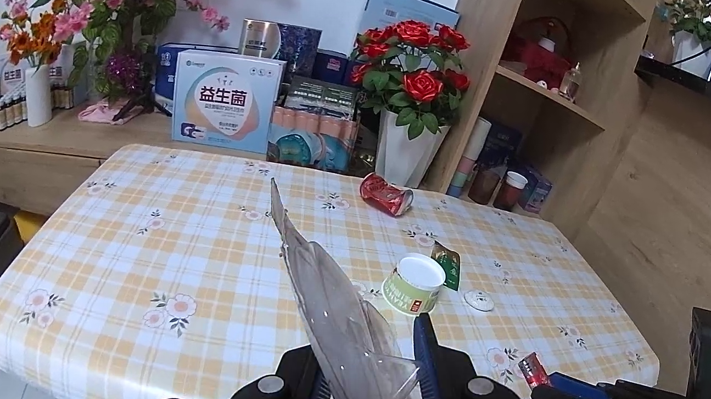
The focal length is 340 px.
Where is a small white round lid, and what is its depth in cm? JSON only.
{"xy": [478, 301], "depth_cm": 51.6}
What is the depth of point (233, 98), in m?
0.721
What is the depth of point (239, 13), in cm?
82.2
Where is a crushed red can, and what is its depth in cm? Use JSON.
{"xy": [386, 194], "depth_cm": 67.1}
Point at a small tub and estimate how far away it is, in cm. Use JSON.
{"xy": [413, 285], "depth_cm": 44.7}
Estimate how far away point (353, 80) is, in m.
0.772
